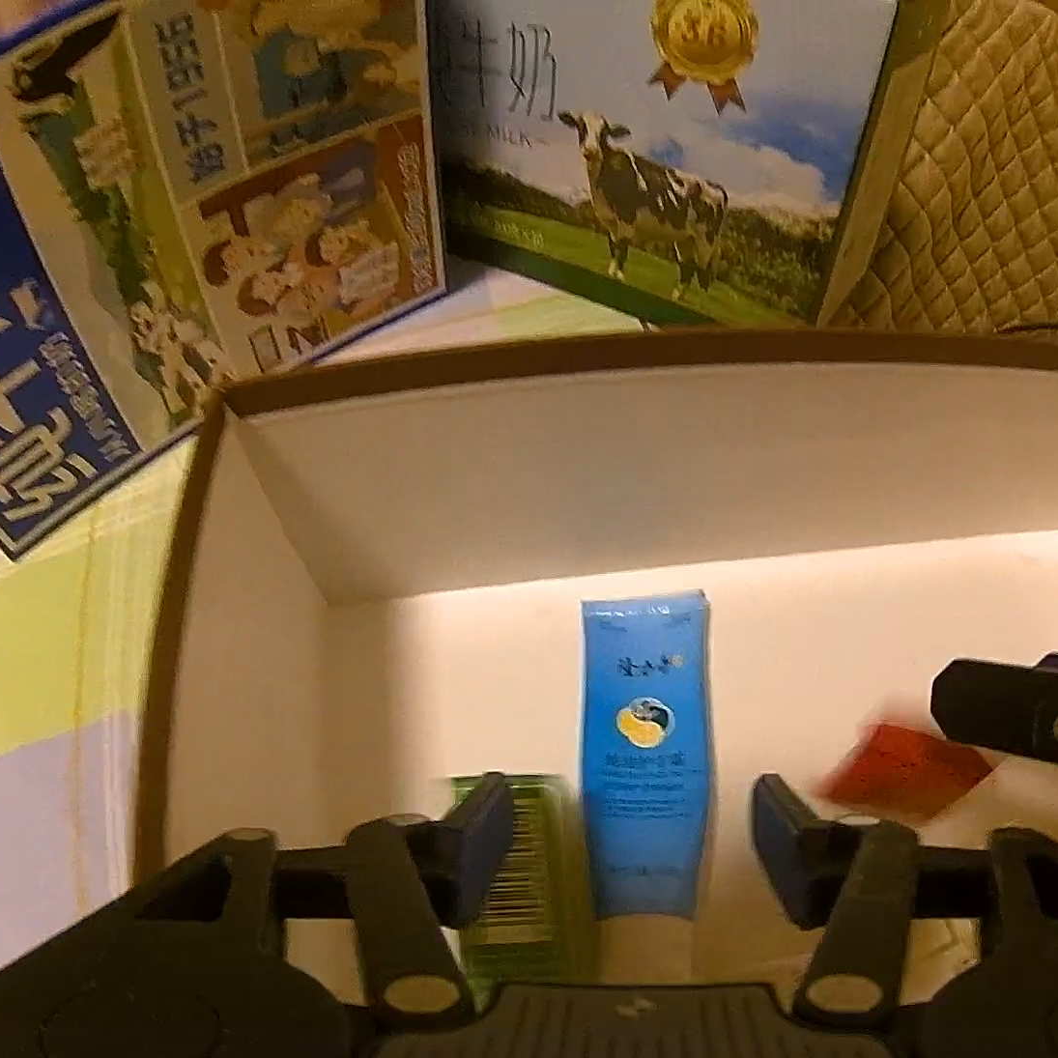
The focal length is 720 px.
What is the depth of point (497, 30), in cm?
24.9
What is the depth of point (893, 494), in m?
0.263
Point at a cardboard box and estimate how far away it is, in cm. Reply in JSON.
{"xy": [660, 158], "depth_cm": 27.7}
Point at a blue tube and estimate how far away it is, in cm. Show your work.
Position in the image: (643, 647)
Opposite edges: (582, 755), (709, 755)
Apparent size = 709 - 582 = 127 px
True size: about 4.3 cm
Depth = focal length * true size / apparent size = 720 * 4.3 / 127 = 24.4 cm
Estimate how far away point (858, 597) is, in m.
0.284
